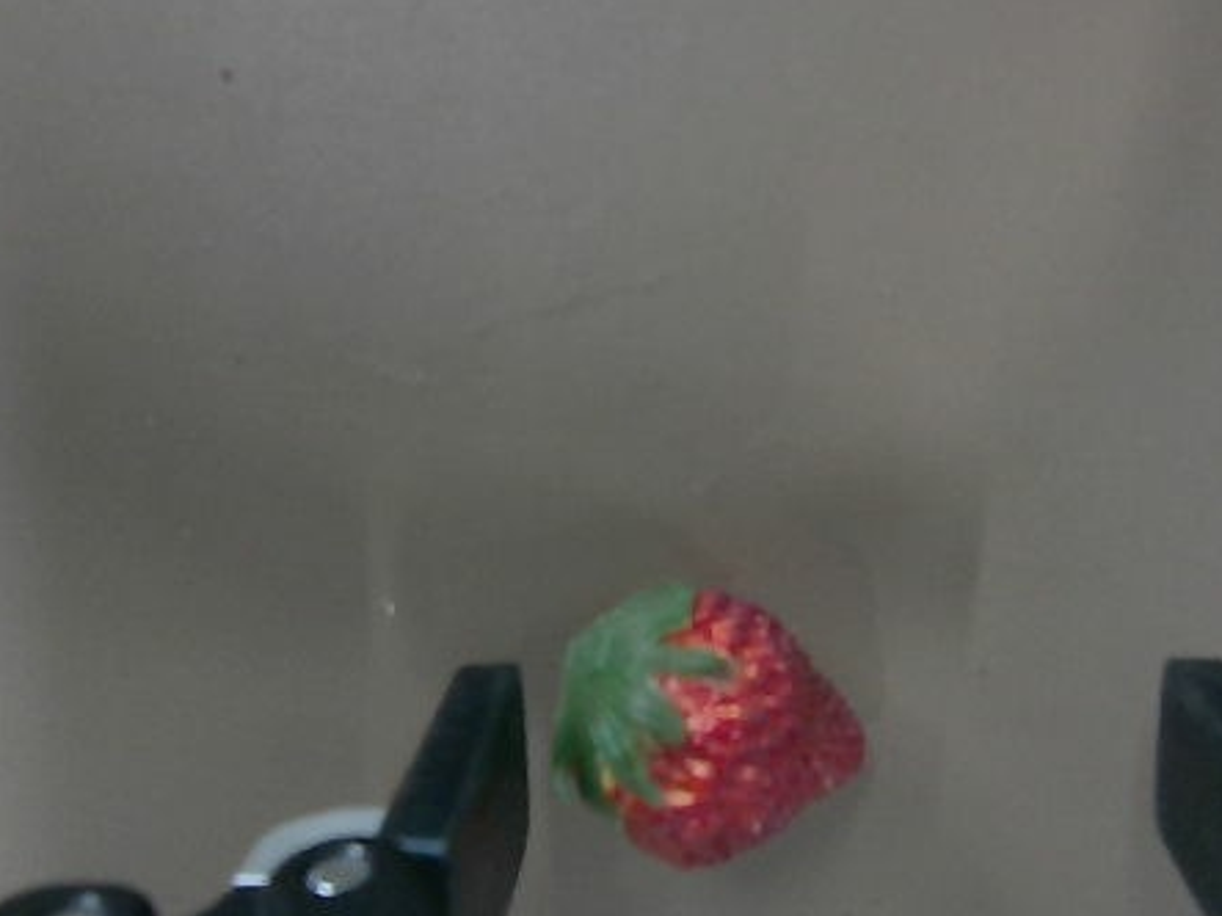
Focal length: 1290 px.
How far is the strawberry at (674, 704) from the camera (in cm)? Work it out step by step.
Actual size ≈ 3.2 cm
Endpoints: (608, 615), (770, 835)
Size in pixels = √((770 − 608)² + (835 − 615)²) = 273 px
Depth = focal length × actual size / size in pixels = 1290 × 3.2 / 273 = 15.1 cm
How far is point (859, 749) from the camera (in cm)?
16.3
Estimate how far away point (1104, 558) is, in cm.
16.2
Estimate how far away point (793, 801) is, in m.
0.15
